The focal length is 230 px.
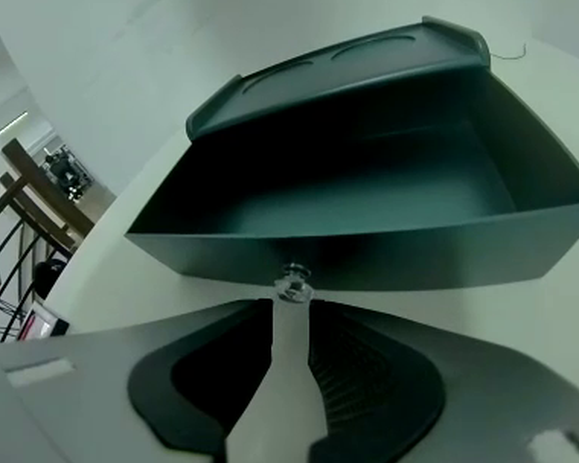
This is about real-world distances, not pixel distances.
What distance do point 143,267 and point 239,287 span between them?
0.463ft

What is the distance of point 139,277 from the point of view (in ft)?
0.793

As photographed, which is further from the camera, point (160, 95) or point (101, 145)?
point (101, 145)

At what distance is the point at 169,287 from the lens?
221 millimetres

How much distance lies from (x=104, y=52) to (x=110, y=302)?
1.895 ft

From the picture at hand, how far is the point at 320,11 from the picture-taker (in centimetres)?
26.4

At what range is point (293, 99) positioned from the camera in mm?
146

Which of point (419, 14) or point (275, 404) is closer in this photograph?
point (275, 404)

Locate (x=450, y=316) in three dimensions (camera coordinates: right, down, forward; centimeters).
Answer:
(9.8, 5.5, 12.4)

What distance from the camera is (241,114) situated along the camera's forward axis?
0.547 ft

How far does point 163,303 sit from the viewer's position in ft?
0.695

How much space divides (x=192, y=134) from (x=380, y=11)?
348 millimetres

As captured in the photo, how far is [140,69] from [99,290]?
481mm

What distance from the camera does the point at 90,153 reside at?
0.681 metres

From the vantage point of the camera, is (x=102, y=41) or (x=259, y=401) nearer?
(x=259, y=401)

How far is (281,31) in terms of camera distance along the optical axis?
0.302 meters

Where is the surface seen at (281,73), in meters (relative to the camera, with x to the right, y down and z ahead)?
(-0.010, -0.168, 0.210)

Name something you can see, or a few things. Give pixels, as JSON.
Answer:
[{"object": "small clear knob", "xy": [291, 285]}]
